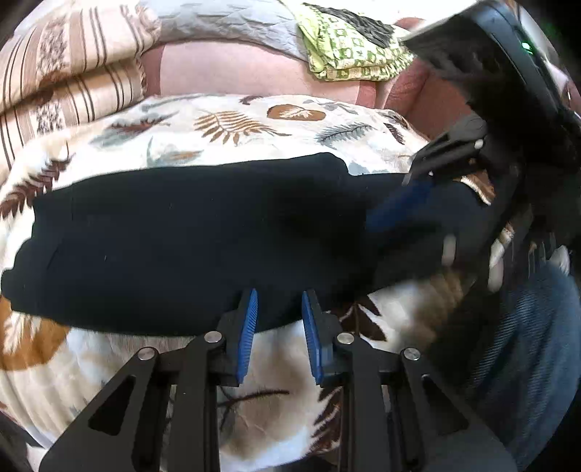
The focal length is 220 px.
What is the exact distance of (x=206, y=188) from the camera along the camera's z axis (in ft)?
0.52

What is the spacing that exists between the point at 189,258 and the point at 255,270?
4.0 centimetres

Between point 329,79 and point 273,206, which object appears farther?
point 329,79

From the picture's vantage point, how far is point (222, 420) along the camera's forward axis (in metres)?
0.09

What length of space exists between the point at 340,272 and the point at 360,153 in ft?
0.85

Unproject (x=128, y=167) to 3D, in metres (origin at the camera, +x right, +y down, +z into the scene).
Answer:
(-0.164, -0.076, 0.196)

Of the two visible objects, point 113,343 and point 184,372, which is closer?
point 184,372

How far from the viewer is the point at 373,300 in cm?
15.1

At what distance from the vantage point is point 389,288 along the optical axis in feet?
0.52

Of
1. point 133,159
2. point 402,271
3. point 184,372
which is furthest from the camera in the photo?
point 133,159

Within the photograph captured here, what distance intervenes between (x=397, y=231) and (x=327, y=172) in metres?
0.09

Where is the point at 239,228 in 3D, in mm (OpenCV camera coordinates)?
(-25, -6, 145)

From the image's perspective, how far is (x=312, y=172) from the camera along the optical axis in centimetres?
20.1

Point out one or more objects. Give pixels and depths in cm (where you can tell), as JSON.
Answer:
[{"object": "blanket", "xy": [232, 123], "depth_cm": 32.0}, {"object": "grey cover", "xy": [225, 25]}, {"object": "pants", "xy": [189, 232], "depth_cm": 13.3}, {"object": "striped pillows", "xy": [61, 73]}]

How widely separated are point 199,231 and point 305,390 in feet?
0.38

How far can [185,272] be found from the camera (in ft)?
0.40

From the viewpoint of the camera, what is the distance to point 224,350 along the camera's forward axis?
0.07 metres

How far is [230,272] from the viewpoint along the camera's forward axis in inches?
5.08
